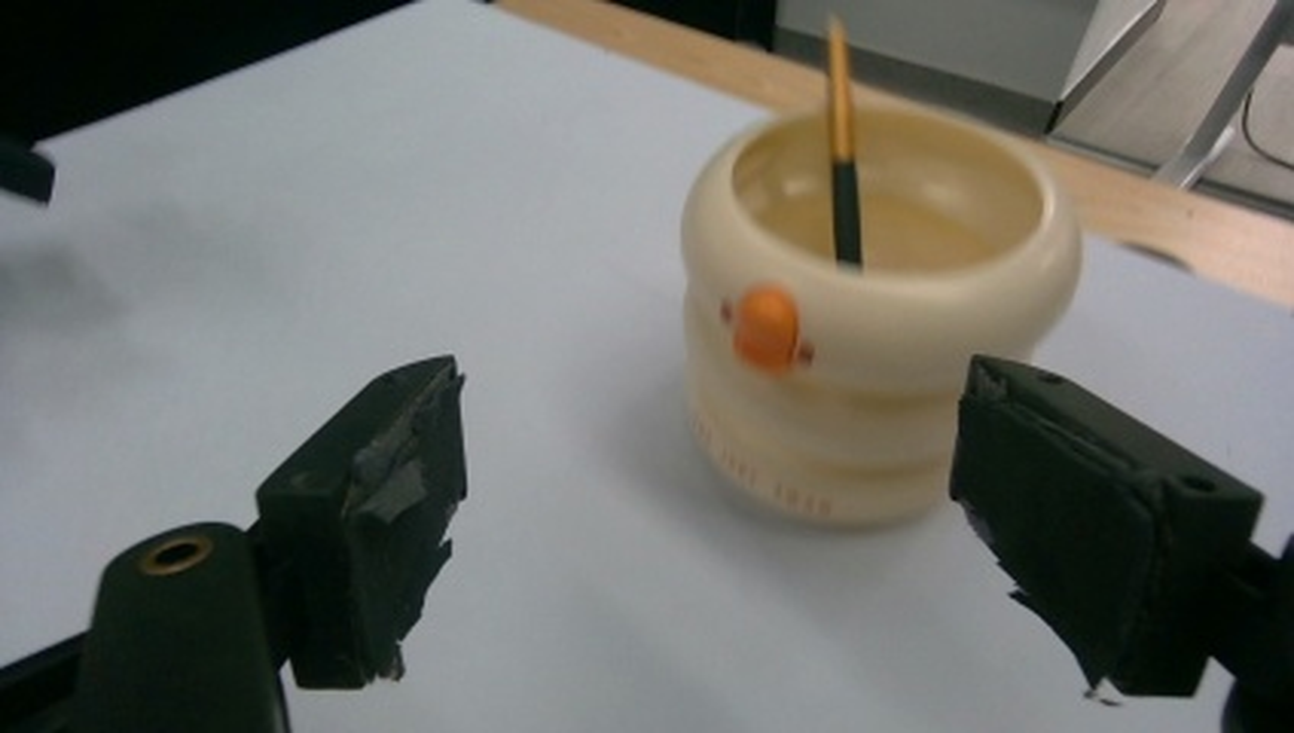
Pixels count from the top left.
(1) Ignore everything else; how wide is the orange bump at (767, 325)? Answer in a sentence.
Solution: The real width of the orange bump at (767, 325) is roughly 0.6in.
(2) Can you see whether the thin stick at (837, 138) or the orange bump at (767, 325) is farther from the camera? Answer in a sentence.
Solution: Between the orange bump at (767, 325) and the thin stick at (837, 138), the one that lies farther from the camera is the thin stick.
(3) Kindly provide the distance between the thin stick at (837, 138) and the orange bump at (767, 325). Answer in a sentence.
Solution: The actual distance between the thin stick at (837, 138) and the orange bump at (767, 325) is close to 3.0in.
